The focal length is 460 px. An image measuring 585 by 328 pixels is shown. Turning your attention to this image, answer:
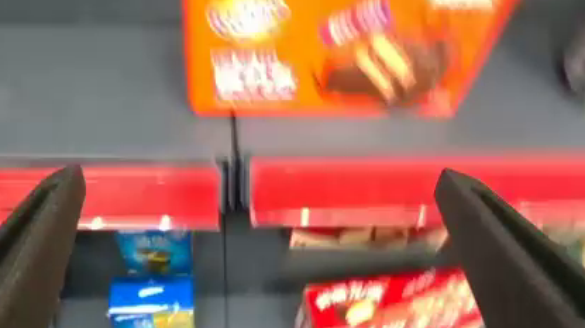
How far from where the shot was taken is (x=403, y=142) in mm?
324

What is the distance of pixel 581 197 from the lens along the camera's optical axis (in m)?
0.338

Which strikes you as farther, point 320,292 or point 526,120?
point 320,292

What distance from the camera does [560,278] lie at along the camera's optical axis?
93 mm

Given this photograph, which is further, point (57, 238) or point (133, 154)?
point (133, 154)

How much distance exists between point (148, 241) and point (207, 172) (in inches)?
12.81

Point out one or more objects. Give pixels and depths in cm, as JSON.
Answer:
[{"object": "orange box", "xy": [346, 27], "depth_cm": 29.2}]

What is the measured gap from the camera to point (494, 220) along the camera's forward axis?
0.356 feet

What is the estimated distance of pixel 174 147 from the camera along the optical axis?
300 mm

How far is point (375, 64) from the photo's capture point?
31.2cm

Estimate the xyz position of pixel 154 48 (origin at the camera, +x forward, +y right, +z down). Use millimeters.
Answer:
(359, -112, -93)

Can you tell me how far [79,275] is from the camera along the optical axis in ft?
2.005

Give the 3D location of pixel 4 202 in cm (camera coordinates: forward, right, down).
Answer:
(27.7, -19.0, 2.4)

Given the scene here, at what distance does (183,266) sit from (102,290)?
0.121 meters

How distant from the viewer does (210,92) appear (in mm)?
312

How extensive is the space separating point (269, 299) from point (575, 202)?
0.432 meters

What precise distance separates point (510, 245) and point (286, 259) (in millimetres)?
622

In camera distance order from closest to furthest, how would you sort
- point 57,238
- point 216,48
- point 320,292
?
point 57,238 < point 216,48 < point 320,292
